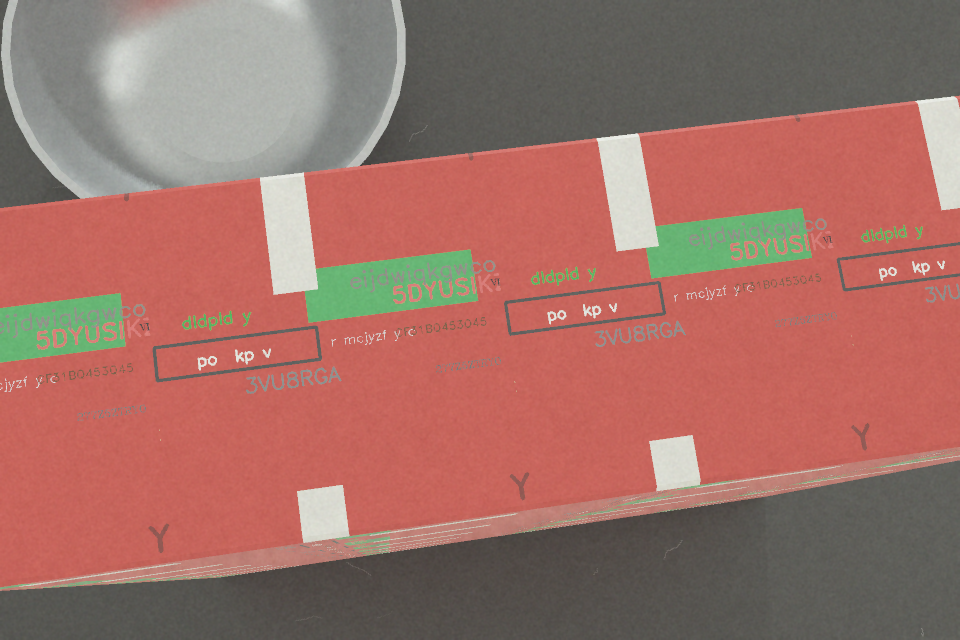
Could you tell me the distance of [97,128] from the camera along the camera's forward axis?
1.524 ft

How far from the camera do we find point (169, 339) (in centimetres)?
18.6

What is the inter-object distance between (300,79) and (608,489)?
334mm

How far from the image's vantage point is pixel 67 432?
0.18 metres

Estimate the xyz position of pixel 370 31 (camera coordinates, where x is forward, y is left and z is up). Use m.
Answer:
(0.465, 0.041, 0.107)

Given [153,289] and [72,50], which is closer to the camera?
[153,289]

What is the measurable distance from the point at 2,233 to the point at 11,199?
306 millimetres

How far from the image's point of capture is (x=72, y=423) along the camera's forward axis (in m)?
0.18

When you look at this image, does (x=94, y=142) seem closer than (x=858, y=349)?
No

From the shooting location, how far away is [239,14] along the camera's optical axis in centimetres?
48.8

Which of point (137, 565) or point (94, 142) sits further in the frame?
point (94, 142)

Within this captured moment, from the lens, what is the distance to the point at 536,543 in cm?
46.2

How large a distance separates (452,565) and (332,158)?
157mm

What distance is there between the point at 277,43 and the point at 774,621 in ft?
0.95

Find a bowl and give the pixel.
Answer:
(200, 87)

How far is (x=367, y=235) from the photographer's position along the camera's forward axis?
7.51 inches

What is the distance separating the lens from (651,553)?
0.46m

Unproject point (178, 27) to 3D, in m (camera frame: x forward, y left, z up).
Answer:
(0.485, 0.117, 0.114)
